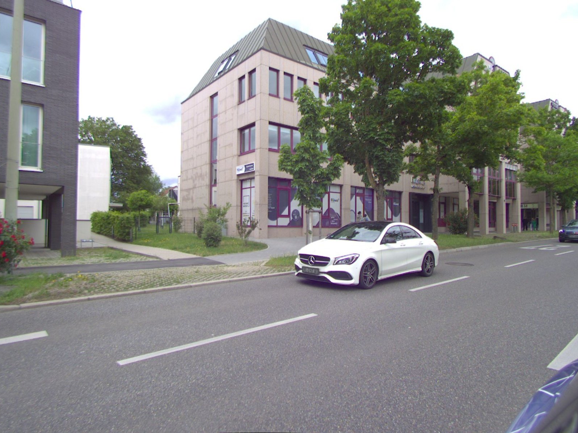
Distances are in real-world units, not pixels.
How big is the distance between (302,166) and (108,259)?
802 cm

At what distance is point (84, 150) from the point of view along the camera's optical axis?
3668cm

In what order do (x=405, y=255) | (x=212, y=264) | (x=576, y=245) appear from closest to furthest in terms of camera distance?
(x=405, y=255), (x=212, y=264), (x=576, y=245)

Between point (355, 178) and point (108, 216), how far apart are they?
1950 centimetres

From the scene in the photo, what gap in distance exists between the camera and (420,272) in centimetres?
1006

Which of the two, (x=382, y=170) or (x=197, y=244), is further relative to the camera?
(x=197, y=244)

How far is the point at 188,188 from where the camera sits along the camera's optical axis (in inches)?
1149

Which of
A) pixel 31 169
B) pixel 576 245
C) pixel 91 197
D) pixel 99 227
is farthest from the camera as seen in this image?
pixel 91 197

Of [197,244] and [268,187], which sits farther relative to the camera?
[268,187]

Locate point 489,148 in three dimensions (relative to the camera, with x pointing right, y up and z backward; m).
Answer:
(12.74, 4.21, -23.87)

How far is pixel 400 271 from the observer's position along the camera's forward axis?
873 centimetres

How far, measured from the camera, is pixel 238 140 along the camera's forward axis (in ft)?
76.8

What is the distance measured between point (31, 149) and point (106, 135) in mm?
44392

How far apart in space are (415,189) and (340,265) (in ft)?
86.5

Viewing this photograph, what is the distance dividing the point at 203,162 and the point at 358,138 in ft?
47.2

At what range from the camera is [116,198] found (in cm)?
4448

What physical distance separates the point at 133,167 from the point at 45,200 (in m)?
37.8

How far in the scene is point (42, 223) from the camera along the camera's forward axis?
23.4 metres

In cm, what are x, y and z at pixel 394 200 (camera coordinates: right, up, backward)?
(866, 129, -3041)

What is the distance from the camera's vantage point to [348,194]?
1029 inches

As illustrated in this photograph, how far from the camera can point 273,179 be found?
22.3 metres

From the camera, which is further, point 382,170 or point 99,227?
point 99,227

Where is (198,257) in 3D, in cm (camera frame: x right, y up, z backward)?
(-350, -150, -1356)
